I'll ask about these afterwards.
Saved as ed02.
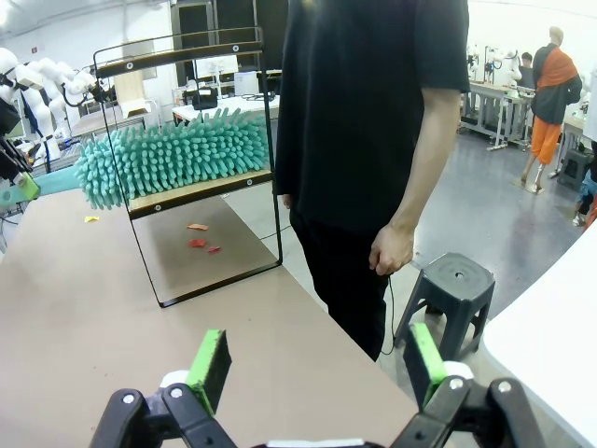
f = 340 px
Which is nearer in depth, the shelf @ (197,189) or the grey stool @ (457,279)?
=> the shelf
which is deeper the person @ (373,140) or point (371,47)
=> the person @ (373,140)
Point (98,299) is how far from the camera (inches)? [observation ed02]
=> approximately 19.1 inches
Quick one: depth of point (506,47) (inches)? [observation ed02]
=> approximately 156.5 inches
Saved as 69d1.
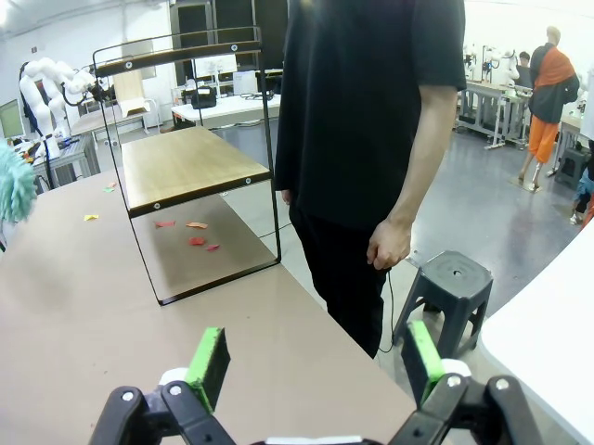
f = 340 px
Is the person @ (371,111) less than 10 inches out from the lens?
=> no
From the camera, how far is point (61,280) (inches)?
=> approximately 20.5 inches
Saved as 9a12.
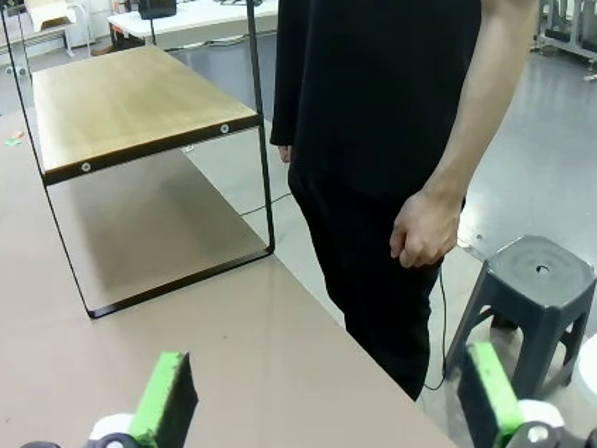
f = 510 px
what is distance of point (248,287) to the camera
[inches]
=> approximately 20.0 inches
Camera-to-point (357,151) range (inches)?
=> approximately 25.2 inches
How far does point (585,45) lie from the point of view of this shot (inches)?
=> approximately 156.9 inches
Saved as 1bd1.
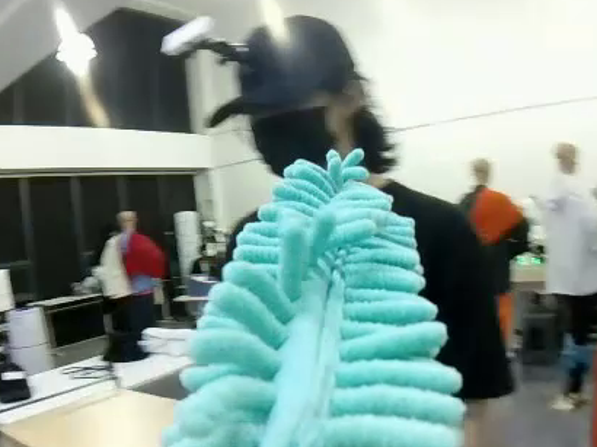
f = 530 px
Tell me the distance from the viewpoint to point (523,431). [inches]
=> approximately 103.3 inches
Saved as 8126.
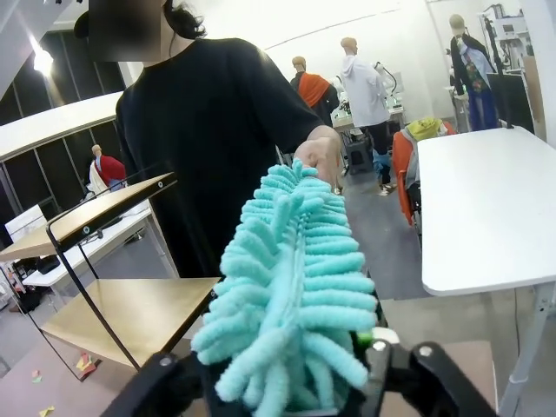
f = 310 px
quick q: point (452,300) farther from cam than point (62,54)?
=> no
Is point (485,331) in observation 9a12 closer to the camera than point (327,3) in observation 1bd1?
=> yes
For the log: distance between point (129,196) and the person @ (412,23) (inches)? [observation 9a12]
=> approximately 17.1 inches
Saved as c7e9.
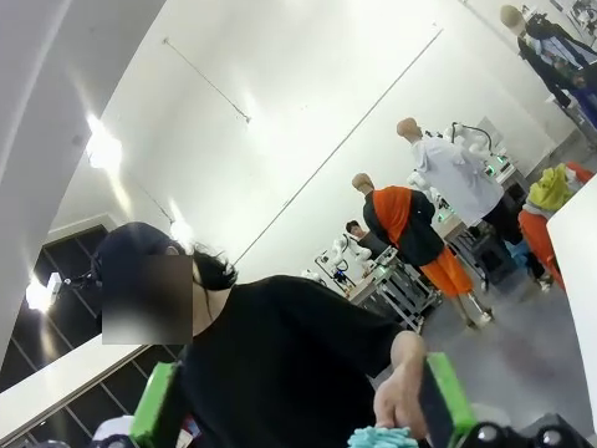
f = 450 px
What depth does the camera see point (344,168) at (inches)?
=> approximately 238.8 inches
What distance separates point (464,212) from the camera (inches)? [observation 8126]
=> approximately 27.7 inches
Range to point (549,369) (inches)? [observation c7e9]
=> approximately 82.6 inches
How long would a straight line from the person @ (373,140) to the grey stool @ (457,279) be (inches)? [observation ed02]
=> approximately 31.2 inches
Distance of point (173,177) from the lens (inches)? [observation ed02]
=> approximately 17.1 inches
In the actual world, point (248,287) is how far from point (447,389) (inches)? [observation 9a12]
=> approximately 36.6 inches
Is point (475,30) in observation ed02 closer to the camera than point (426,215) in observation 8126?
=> no
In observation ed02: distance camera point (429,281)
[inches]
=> approximately 44.1 inches
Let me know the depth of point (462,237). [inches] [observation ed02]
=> approximately 81.5 inches
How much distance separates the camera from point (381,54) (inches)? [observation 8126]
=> approximately 196.9 inches
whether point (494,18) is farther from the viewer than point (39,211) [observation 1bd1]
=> no
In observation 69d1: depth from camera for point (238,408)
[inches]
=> approximately 12.8 inches
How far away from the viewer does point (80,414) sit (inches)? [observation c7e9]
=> approximately 236.9 inches
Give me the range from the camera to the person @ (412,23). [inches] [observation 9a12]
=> approximately 20.7 inches
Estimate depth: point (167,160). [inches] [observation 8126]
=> approximately 25.0 inches
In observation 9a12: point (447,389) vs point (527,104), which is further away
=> point (527,104)
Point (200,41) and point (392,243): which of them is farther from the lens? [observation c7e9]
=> point (200,41)
